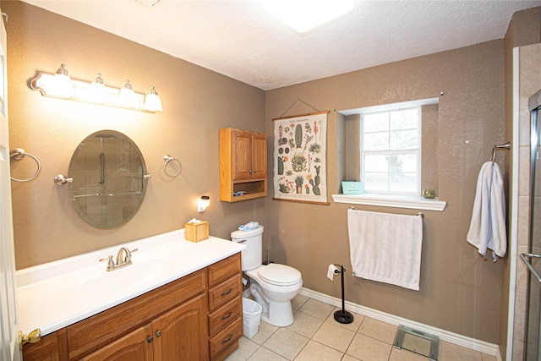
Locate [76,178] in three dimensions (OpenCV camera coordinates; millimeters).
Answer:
(-1244, -11, 1637)

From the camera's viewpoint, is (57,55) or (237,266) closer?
(57,55)

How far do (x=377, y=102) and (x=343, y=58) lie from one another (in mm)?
534

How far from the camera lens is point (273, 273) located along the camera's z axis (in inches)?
97.0

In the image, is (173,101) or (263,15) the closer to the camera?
(263,15)

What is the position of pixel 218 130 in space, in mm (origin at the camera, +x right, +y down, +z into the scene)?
(-524, -503, 2574)

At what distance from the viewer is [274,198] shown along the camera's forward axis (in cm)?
317

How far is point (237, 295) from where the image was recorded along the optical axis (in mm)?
2064

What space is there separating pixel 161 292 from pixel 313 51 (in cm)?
209

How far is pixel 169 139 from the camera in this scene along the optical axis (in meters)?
2.15

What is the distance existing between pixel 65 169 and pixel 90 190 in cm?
19

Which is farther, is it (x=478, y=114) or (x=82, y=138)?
(x=478, y=114)

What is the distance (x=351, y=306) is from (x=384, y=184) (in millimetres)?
1322

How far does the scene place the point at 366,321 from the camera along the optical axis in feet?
8.17

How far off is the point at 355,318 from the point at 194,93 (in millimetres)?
2676

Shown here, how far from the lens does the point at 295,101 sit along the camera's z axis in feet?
9.70

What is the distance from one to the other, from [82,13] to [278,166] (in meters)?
2.16

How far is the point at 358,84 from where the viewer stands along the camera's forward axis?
8.32 feet

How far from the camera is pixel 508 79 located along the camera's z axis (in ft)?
5.89

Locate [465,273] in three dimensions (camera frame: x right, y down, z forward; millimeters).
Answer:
(1604, 766, 2102)

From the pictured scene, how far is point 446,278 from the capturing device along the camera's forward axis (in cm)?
218
